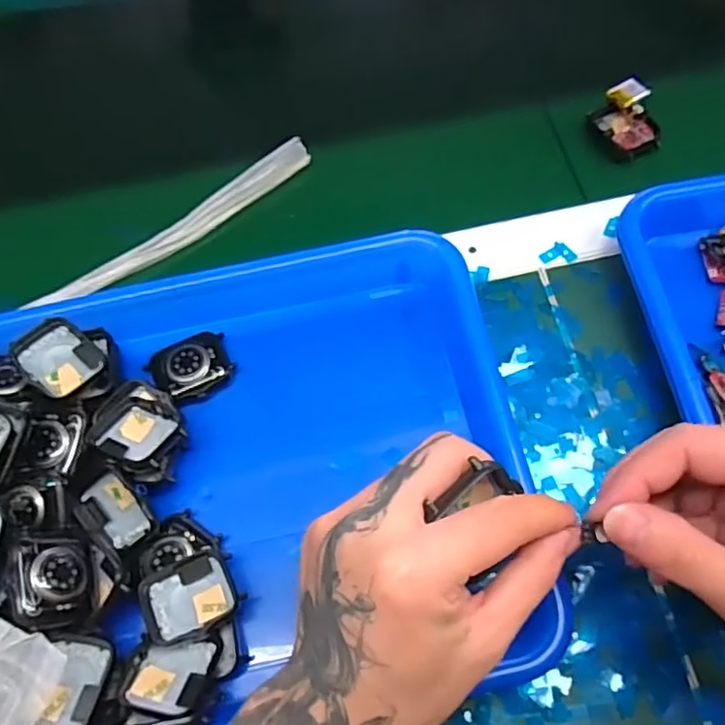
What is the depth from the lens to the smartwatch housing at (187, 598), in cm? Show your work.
Edges: (144, 620), (232, 579)
Actual span parallel to the image plane ~ 4.7 cm
Span in pixels = sqrt((232 - 144)**2 + (620 - 579)**2) = 97 px
Focal length ~ 610 px
Depth = focal length * actual span / span in pixels = 610 * 4.7 / 97 = 29.6 cm
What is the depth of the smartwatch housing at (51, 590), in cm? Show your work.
Edges: (56, 541), (56, 628)
Actual span parallel to the image plane ~ 4.1 cm
Span in pixels = 628 - 541 = 87 px
Depth = focal length * actual span / span in pixels = 610 * 4.1 / 87 = 28.7 cm
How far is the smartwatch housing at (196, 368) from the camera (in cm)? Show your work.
Edges: (154, 384), (228, 355)
Actual span parallel to the image plane ~ 4.6 cm
Span in pixels = sqrt((228 - 154)**2 + (384 - 355)**2) = 79 px
Depth = focal length * actual span / span in pixels = 610 * 4.6 / 79 = 35.5 cm
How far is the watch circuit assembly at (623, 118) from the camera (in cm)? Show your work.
Edges: (628, 78), (628, 160)
Actual span parallel to the image plane ~ 5.6 cm
Span in pixels = 160 - 78 = 82 px
Depth = focal length * actual span / span in pixels = 610 * 5.6 / 82 = 41.7 cm
